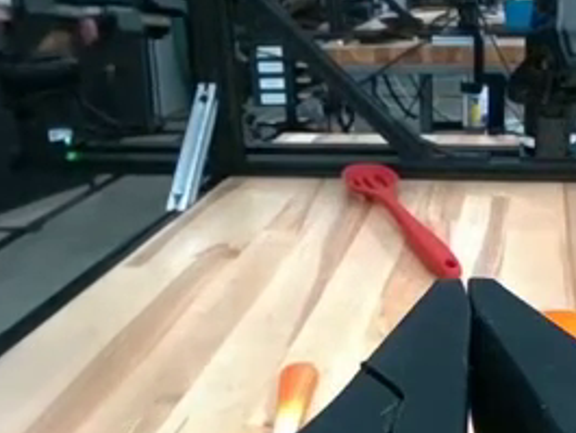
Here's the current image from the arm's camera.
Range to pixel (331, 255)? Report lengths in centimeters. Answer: 59.7
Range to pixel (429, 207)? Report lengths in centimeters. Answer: 67.9
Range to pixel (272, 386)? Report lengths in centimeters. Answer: 42.9
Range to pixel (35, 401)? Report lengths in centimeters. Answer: 44.4
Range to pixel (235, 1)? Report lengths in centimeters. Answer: 76.2
